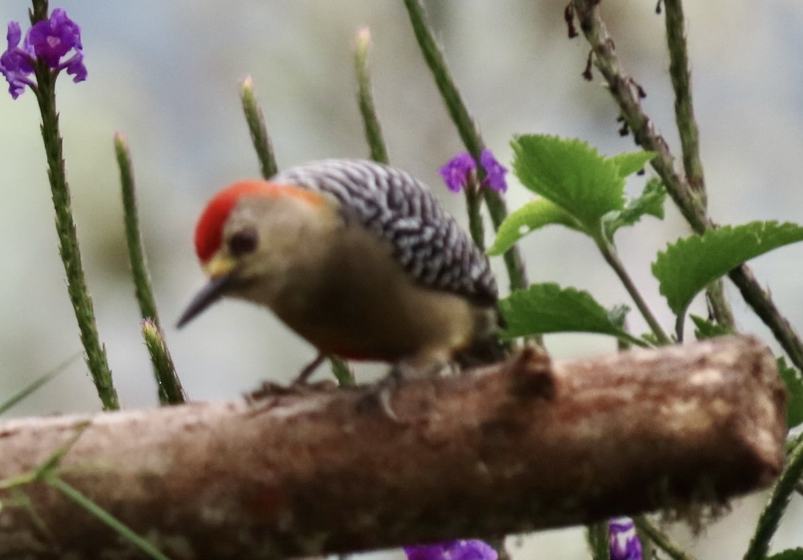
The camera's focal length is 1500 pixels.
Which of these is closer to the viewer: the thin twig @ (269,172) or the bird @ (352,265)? From the camera's viewpoint, the closer of the thin twig @ (269,172) and the bird @ (352,265) is the bird.
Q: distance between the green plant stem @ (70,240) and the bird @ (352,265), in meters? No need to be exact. Straight-line distance, the green plant stem @ (70,240) to the bird @ (352,265): 0.13 meters.
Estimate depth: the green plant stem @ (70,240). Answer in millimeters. From the viewpoint of this photo, the green plant stem @ (70,240) is 584 millimeters away.
